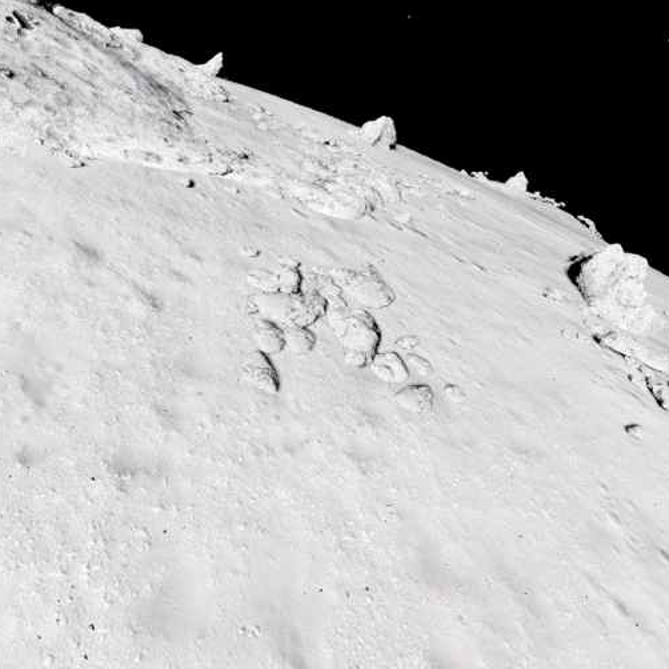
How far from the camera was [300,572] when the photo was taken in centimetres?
674

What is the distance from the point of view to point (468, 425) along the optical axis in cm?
1037

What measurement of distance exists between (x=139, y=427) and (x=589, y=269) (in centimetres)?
1909

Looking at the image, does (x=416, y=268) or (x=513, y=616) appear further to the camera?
(x=416, y=268)

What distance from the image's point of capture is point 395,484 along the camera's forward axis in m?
8.46

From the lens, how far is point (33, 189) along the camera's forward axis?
11.3m

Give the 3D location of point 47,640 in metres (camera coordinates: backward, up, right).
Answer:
(-5.22, -3.60, -3.41)

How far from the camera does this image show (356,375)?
1033 centimetres

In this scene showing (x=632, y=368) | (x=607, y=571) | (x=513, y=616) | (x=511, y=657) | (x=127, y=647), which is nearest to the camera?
(x=127, y=647)

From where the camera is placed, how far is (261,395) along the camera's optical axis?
29.1 ft

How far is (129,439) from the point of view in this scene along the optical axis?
7240mm

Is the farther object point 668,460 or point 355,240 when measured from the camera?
point 355,240

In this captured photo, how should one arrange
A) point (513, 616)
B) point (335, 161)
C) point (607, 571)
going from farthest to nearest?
point (335, 161) > point (607, 571) > point (513, 616)

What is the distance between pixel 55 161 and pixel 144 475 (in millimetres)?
11311

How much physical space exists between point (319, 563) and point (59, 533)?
377 cm

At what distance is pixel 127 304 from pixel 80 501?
4.47 m

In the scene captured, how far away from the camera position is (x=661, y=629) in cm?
829

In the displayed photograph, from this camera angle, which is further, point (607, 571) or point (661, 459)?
point (661, 459)

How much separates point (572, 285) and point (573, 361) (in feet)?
24.0

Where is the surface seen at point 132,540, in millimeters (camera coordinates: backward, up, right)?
(-6217, -2911, -2886)

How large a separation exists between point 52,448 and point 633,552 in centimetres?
1124

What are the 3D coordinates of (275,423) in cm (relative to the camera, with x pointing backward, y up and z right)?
(-850, -171, -118)

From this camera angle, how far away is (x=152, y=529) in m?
6.40
